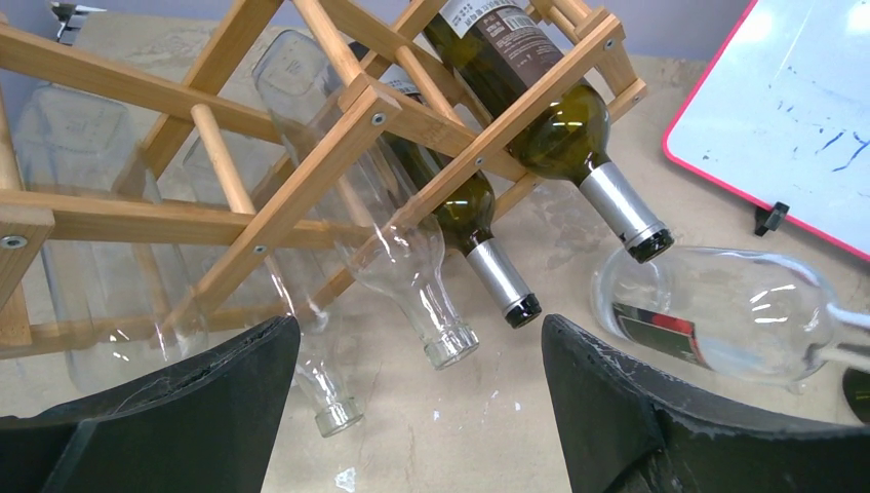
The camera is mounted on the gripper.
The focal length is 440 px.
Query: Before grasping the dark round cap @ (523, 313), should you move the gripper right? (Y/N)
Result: Y
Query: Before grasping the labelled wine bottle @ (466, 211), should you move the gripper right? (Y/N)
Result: Y
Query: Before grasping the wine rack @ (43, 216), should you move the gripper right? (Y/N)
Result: N
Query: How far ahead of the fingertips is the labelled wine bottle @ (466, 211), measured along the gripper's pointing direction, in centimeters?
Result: That'd be 17.6 cm.
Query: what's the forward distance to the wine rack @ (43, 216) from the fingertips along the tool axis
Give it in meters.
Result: Close to 0.040 m.
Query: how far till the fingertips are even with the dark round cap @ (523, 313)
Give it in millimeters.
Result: Roughly 106 mm ahead of the tips.
